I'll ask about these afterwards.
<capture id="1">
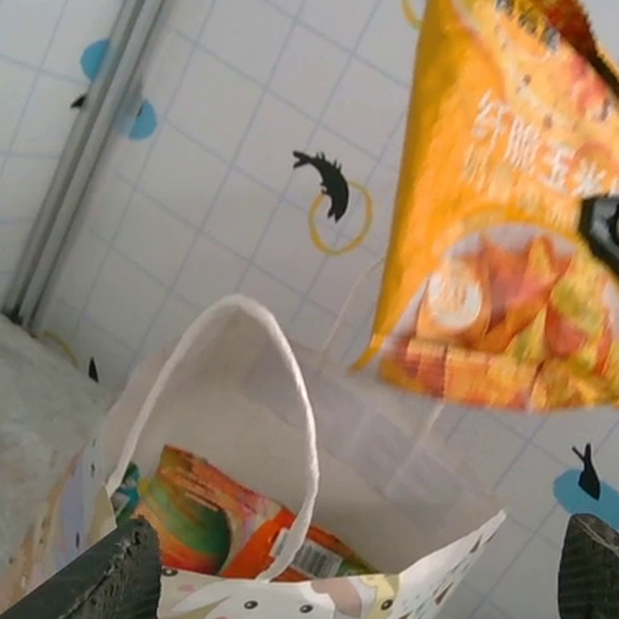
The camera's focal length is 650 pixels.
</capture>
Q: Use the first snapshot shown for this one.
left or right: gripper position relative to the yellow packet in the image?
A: Left
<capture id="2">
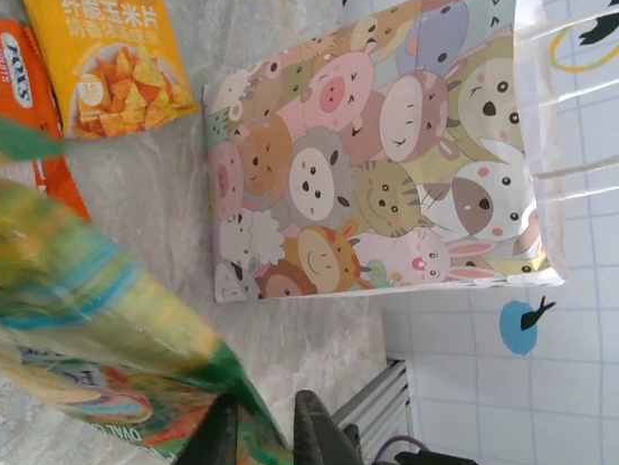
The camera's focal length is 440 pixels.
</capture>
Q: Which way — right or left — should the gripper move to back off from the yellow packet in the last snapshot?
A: Right
